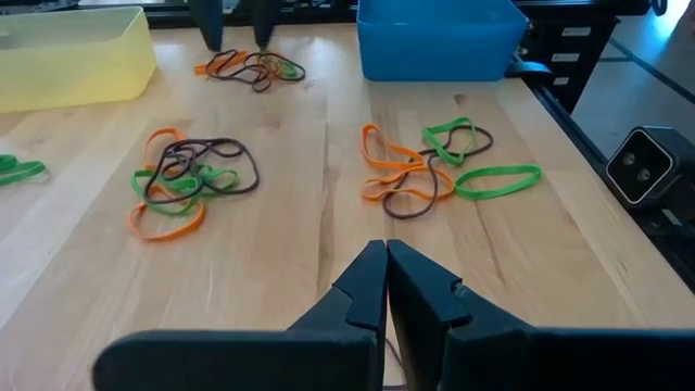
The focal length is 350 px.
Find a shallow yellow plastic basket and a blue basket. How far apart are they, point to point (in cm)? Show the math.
Shallow yellow plastic basket: at (78, 60), depth ≈ 36.4 cm
Blue basket: at (430, 39), depth ≈ 38.0 cm
Gap in the image plane ≈ 37.2 cm
Depth gap = 38.0 − 36.4 = 1.6 cm
Straight-line distance = √(gap in the image plane² + depth gap²) = √(37.2² + 1.6²) = 37.2 cm
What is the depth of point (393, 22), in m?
0.49
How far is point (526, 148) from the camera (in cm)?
32.6
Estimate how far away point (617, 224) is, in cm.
25.7
